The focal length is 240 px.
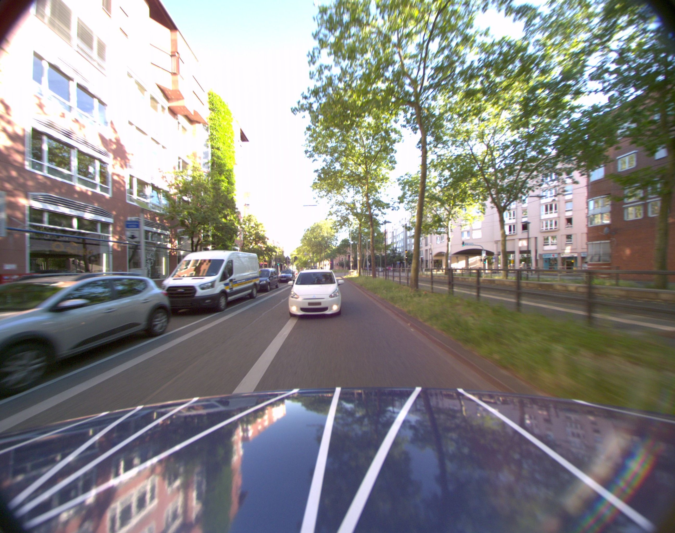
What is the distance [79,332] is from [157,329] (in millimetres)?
1820

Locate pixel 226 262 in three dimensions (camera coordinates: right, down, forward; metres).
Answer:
(-4.50, -0.27, 9.50)

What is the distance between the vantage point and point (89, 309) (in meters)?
4.45

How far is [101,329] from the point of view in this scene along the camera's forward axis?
4285 mm

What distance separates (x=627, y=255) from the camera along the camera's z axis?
23.4 meters

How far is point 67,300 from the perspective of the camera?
155 inches

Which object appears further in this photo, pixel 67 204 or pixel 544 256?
pixel 544 256

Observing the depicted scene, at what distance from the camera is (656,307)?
8288mm

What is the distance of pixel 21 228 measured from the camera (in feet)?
32.2

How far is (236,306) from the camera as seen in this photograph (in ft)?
35.5

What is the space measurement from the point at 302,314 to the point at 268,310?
280 cm

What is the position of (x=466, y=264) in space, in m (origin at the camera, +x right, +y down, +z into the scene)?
(29.86, -1.21, 55.55)

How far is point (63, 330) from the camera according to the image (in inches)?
145

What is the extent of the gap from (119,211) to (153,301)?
1368 cm

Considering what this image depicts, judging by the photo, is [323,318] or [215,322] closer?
[323,318]

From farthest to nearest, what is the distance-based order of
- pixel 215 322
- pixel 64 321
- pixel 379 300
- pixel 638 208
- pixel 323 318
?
pixel 638 208 → pixel 379 300 → pixel 215 322 → pixel 323 318 → pixel 64 321

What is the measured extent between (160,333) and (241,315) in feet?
9.70

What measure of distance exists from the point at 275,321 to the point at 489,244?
53.1 metres

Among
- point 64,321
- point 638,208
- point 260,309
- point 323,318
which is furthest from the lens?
point 638,208

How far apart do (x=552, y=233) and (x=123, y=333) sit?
54479 millimetres

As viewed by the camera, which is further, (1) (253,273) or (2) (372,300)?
(1) (253,273)

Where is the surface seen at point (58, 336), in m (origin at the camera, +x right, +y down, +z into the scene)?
(-4.27, 1.02, 3.62)

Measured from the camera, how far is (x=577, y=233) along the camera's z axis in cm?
3784
